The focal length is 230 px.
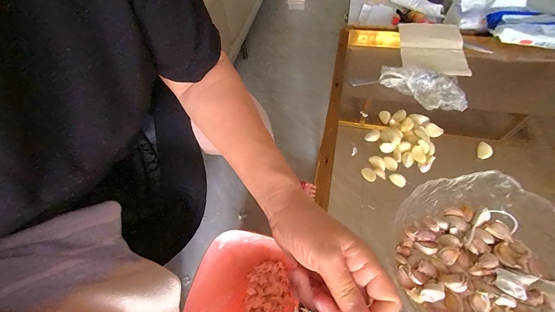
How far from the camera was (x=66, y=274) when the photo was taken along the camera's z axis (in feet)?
0.89

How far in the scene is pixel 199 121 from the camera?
30.4 cm

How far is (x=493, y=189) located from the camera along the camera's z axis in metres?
0.28

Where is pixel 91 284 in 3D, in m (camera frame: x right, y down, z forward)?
(-0.219, 0.151, 0.276)

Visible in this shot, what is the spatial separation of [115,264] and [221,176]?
1.730 ft

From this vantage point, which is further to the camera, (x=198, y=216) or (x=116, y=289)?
(x=198, y=216)

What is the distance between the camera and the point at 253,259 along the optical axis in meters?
0.57

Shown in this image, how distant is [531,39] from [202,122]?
66.1 cm

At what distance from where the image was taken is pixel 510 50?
509 mm

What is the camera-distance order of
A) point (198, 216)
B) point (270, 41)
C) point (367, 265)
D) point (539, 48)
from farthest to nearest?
point (270, 41) → point (539, 48) → point (198, 216) → point (367, 265)

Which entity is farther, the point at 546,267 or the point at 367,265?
the point at 546,267

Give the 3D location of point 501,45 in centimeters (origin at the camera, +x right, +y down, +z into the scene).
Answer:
(48.6, -23.9, 50.7)

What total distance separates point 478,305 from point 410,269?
7.0 centimetres

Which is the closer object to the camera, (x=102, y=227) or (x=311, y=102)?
(x=102, y=227)

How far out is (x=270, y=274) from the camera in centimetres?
56.9

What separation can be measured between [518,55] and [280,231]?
26.55 inches

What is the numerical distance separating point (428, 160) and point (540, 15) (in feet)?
1.55

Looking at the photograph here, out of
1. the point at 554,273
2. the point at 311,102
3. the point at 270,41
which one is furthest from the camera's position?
the point at 270,41

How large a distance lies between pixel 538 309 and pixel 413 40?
0.50 metres

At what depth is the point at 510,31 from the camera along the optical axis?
0.48m

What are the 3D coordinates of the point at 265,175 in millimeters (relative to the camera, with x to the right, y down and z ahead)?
(-12, 20, 238)

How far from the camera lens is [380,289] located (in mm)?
192

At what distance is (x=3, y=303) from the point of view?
227 mm
